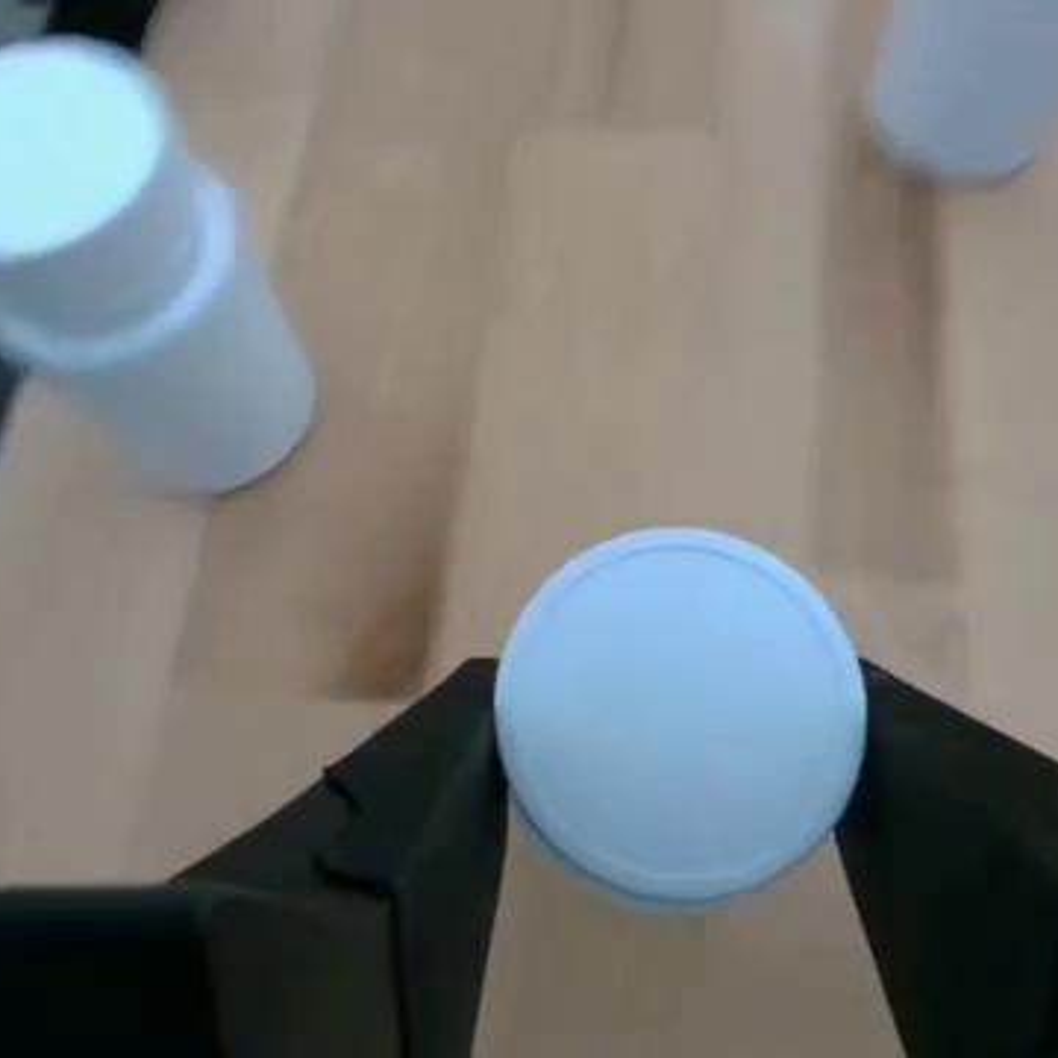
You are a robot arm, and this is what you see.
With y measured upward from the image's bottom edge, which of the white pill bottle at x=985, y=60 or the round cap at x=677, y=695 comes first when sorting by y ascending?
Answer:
The round cap
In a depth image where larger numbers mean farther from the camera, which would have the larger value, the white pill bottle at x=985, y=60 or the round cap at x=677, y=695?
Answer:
The white pill bottle
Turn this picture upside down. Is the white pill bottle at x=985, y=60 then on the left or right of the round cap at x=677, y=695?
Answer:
Left
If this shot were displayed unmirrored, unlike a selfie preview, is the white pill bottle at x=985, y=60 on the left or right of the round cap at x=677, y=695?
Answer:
Right
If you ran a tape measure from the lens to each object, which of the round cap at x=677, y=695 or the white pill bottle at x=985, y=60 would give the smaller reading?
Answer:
The round cap
